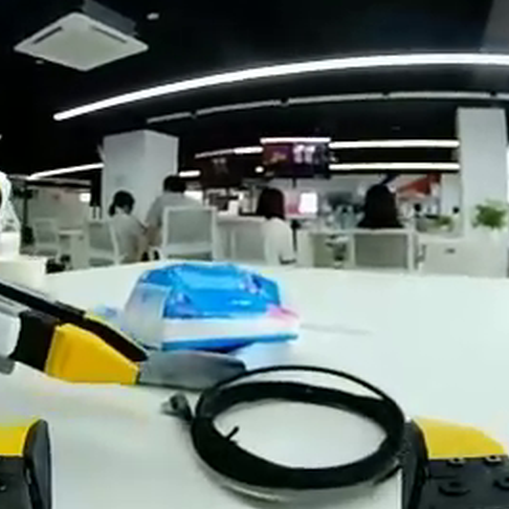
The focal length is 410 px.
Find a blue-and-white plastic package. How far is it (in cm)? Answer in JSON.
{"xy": [188, 305], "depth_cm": 30.6}
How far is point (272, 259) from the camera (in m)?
2.906
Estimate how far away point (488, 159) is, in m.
4.861
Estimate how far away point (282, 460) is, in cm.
19.4
